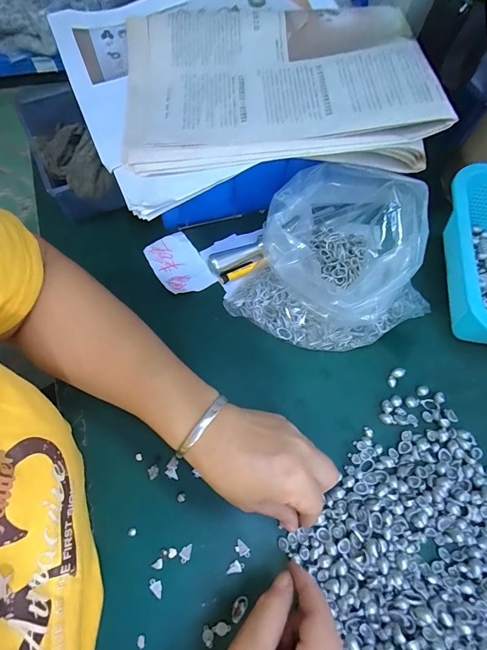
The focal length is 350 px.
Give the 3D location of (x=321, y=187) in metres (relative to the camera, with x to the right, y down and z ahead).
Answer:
(0.076, -0.134, 0.357)

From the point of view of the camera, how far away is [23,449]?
17.8 centimetres

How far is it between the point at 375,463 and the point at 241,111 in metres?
0.336

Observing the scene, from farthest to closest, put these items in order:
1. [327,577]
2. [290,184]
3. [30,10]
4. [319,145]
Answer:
1. [30,10]
2. [290,184]
3. [319,145]
4. [327,577]

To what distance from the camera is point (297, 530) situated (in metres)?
0.282

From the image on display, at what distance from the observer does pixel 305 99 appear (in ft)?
1.091

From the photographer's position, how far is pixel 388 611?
260mm

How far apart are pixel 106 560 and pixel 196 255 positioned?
11.60 inches

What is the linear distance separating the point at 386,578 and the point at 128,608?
199 millimetres

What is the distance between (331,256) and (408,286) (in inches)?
3.65

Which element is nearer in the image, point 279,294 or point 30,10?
point 279,294

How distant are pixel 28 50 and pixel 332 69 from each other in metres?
2.041

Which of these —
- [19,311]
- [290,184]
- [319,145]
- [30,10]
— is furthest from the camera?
[30,10]

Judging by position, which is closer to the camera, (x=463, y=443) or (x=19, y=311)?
(x=19, y=311)

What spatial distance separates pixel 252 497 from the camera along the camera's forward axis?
24.0 centimetres

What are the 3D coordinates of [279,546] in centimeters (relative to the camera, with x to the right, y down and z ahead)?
(2.9, 17.8, 27.6)

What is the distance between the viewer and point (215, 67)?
1.154 ft

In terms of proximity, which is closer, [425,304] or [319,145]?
[319,145]

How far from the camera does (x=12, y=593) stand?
0.165m

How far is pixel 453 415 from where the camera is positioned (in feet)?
1.084

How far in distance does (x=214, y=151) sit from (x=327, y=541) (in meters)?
0.338

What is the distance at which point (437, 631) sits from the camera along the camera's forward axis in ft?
0.832

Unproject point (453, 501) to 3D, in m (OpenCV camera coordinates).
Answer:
(0.176, 0.149, 0.296)
